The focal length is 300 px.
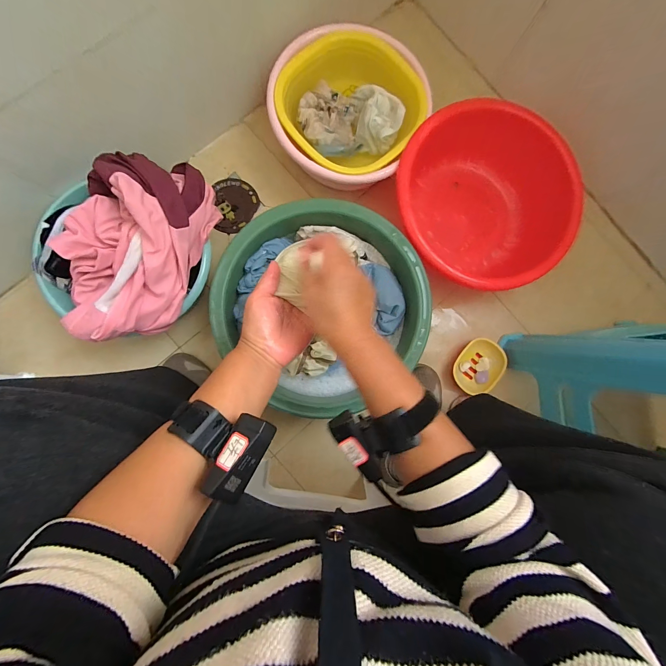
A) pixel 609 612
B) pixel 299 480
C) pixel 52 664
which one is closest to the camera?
pixel 52 664

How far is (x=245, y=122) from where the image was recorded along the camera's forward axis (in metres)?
0.69

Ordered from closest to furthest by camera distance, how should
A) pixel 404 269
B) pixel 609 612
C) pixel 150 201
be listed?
pixel 609 612 → pixel 150 201 → pixel 404 269

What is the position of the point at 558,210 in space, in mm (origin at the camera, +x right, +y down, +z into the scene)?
(468, -254, 620)

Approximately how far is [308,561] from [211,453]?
0.12 m

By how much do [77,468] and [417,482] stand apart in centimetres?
28.1

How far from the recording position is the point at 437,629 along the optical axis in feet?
0.50

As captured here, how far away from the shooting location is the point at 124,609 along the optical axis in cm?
18.4

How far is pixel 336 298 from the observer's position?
0.29 meters

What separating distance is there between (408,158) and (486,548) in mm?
593

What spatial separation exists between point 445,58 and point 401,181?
0.48 metres

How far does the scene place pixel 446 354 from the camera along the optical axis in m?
0.69

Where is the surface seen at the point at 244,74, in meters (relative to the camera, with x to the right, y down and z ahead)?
(-0.189, -0.556, 0.641)

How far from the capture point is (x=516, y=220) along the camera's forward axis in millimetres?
694

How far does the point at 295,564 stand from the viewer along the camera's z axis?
0.629 ft

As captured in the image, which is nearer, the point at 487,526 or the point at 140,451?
the point at 487,526

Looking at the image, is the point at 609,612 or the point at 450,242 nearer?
the point at 609,612

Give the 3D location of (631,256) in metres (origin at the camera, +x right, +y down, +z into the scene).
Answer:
(0.730, -0.187, 0.731)

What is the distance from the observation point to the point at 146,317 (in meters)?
0.47

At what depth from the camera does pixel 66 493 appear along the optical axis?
0.23 meters

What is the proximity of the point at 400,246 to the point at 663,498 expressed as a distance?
44.1cm

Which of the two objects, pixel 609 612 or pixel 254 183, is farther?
pixel 254 183

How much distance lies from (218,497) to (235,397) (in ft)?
0.29
